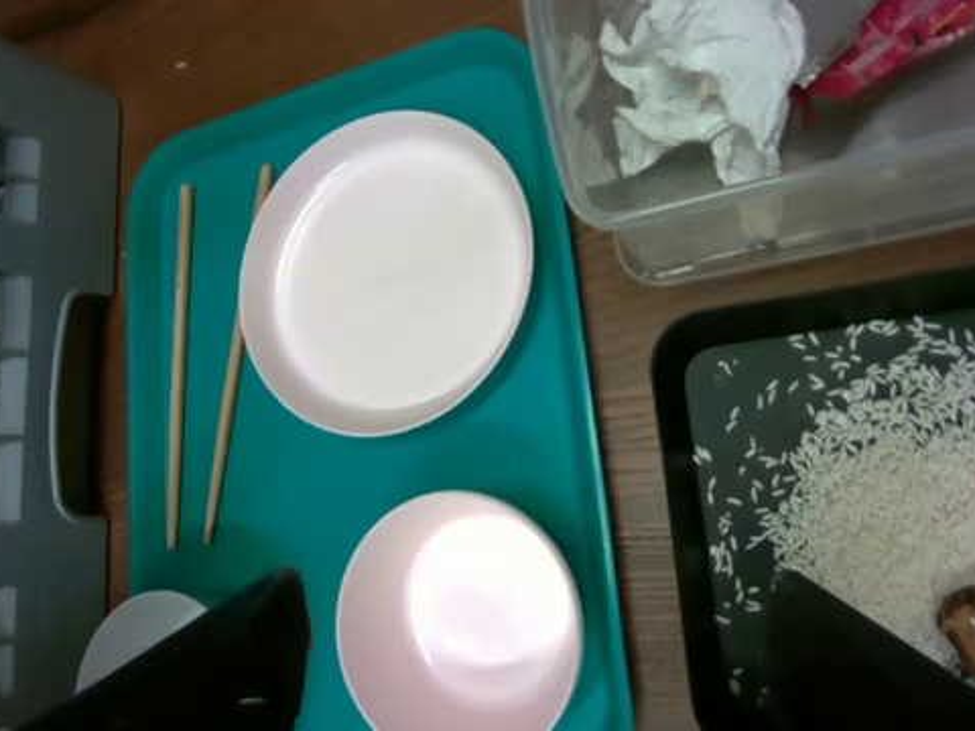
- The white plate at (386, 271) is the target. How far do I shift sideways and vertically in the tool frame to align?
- Move the gripper 8.7 cm left and 3.9 cm down.
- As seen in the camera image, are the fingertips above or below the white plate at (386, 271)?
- The fingertips appear below the white plate at (386, 271) in the camera image.
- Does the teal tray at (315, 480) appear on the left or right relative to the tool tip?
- Hmm, left.
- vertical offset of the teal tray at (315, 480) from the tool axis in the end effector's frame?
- In the gripper's own frame, the vertical correction needed to align with the teal tray at (315, 480) is 15.1 cm down.
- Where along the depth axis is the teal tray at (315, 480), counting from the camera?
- 38.5 cm from the camera.
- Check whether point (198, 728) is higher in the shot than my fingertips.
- No.
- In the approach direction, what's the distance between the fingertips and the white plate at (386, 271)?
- Approximately 29.8 cm.
